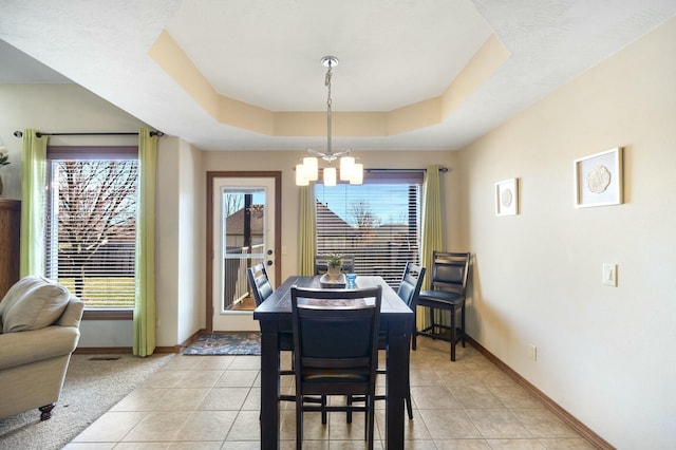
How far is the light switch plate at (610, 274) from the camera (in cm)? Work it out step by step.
Endpoints: (609, 263), (609, 286)
Physical size ≈ 14.0 cm
Apparent size = 286 - 263 = 23 px
Focal length ≈ 320 px
Depth = focal length × physical size / apparent size = 320 × 14.0 / 23 = 194.8 cm
